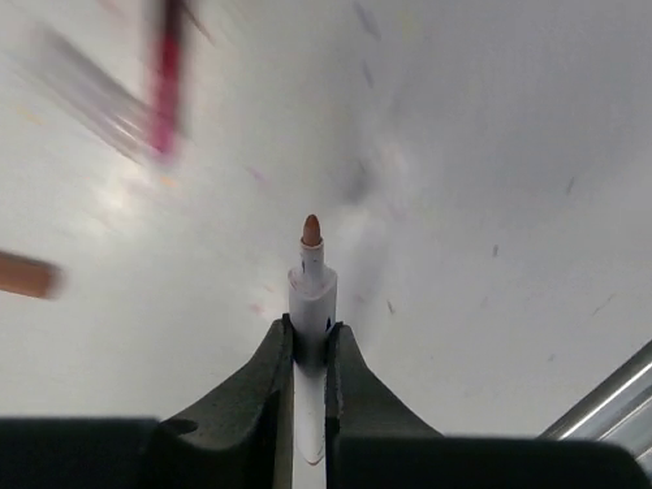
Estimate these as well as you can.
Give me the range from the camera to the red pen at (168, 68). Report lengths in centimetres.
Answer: 16.0 centimetres
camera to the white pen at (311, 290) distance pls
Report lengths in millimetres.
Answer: 131 millimetres
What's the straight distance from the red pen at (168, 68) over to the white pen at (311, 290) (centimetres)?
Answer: 8.4 centimetres
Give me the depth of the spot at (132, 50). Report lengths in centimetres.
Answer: 16.1 centimetres
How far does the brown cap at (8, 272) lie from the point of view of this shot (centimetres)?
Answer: 19.5 centimetres
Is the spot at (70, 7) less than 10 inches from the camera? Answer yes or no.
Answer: yes
